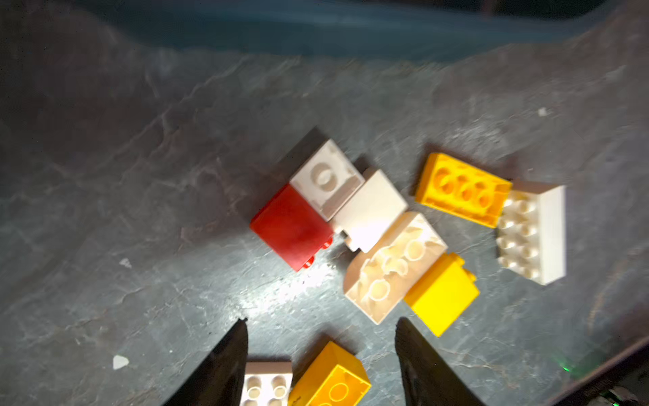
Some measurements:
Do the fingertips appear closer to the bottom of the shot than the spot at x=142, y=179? Yes.
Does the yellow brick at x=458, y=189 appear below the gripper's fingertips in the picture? No.
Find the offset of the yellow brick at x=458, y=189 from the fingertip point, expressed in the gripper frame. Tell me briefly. 93mm right, 26mm up and 76mm forward from the fingertips.
